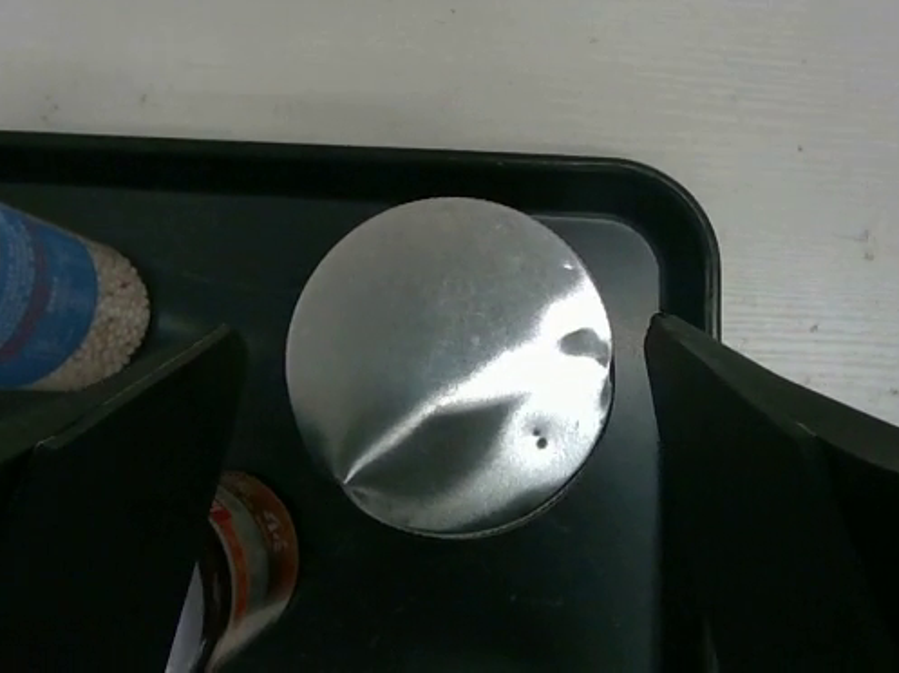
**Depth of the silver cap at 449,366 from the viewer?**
Roughly 137mm

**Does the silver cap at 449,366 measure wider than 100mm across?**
Nope

